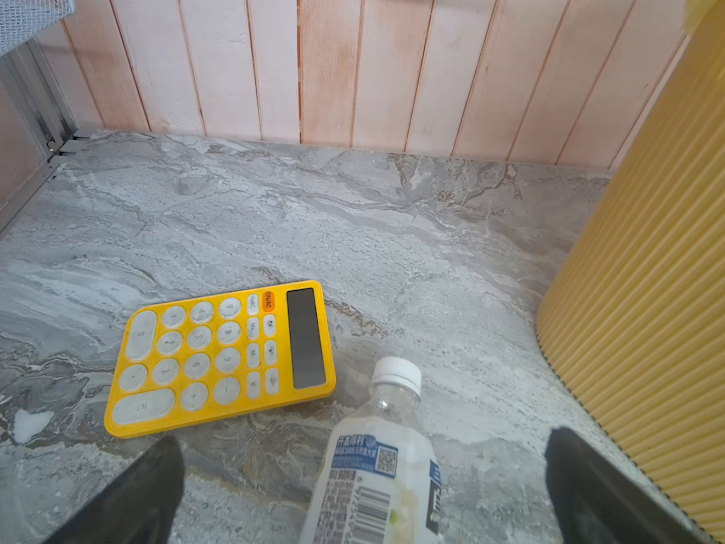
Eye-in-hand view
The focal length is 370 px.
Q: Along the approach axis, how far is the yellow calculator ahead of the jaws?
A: Approximately 125 mm.
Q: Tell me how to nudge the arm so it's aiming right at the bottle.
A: Right: 3 mm, down: 82 mm.
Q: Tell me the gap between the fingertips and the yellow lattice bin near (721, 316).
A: Approximately 176 mm.
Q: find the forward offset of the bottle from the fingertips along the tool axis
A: Approximately 28 mm.
